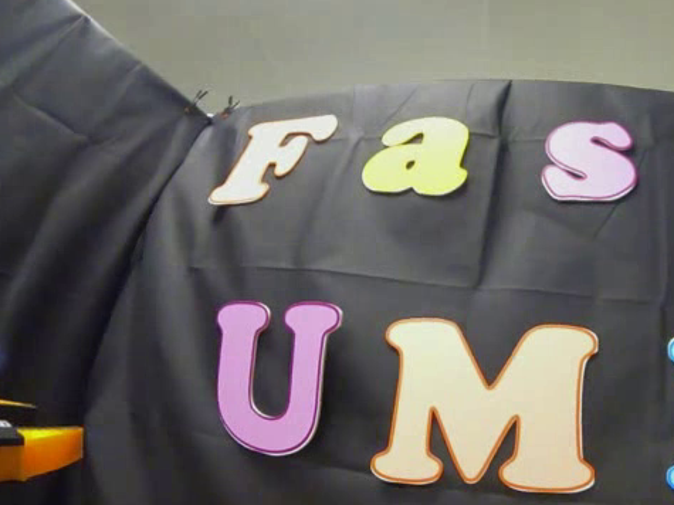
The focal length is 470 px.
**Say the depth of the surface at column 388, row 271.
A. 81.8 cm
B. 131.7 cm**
A

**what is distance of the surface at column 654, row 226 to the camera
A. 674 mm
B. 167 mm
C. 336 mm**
A

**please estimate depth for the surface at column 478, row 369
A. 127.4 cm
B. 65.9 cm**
B

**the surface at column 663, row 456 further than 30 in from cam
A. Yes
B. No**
B

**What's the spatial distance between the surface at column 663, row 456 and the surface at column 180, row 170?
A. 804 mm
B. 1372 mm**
B

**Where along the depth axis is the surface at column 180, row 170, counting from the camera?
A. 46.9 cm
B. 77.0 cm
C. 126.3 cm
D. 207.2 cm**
C

